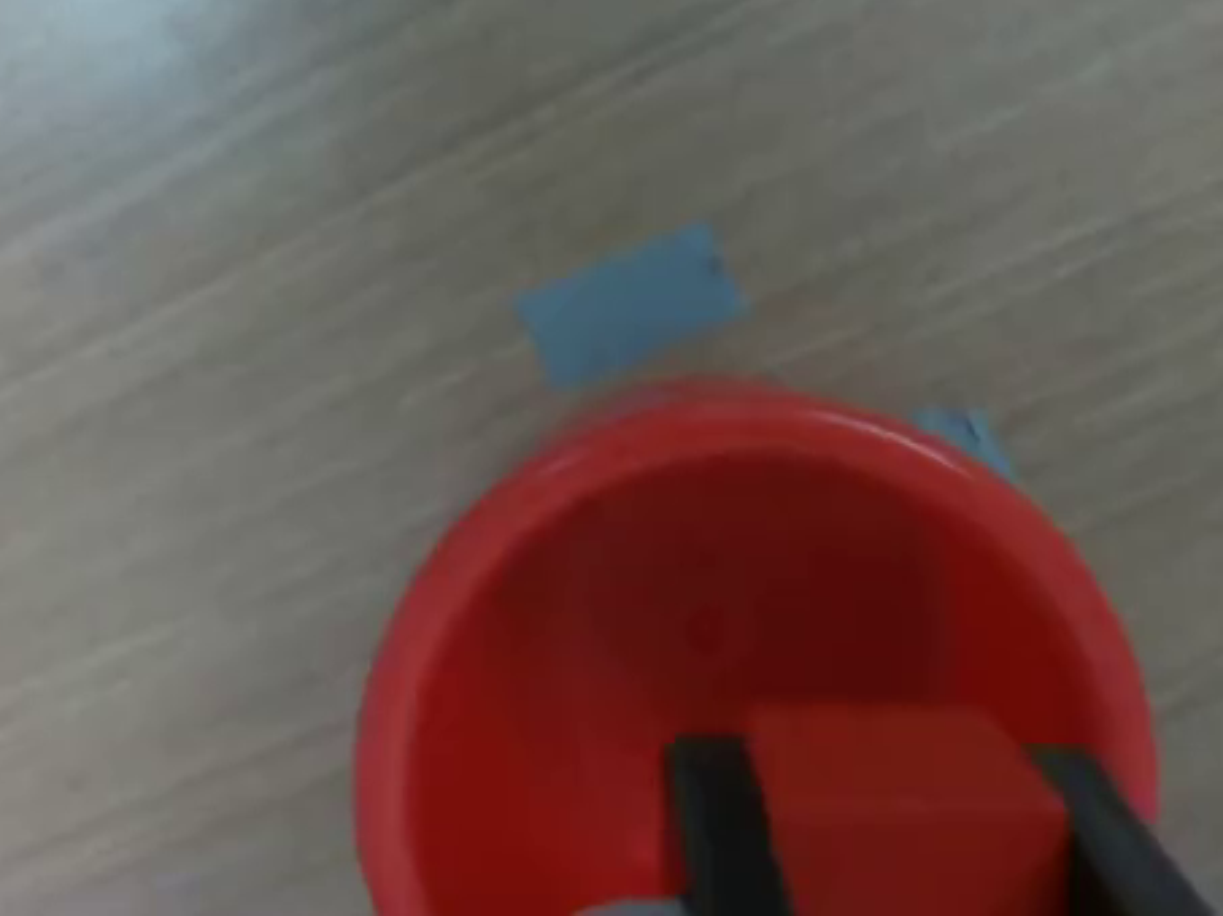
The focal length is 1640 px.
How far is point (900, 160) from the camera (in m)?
0.264
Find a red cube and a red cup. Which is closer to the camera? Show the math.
Red cube: pixel (884, 809), depth ≈ 13.5 cm
Red cup: pixel (749, 657), depth ≈ 26.4 cm
Compare the depths: 13.5 < 26.4
Closer: red cube
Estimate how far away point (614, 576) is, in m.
0.263
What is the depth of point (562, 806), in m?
0.249
